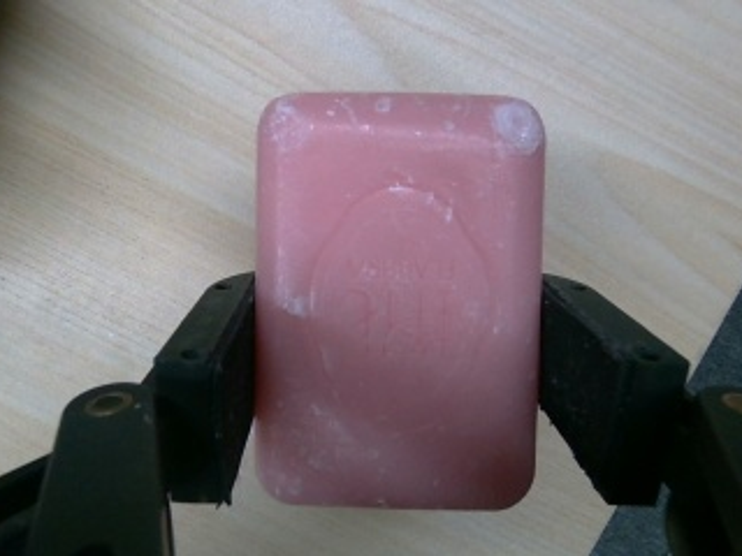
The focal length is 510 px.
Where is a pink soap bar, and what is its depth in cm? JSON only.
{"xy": [402, 174], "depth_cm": 8.5}
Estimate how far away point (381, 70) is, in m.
0.144
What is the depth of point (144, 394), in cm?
7.0
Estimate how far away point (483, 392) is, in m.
0.087
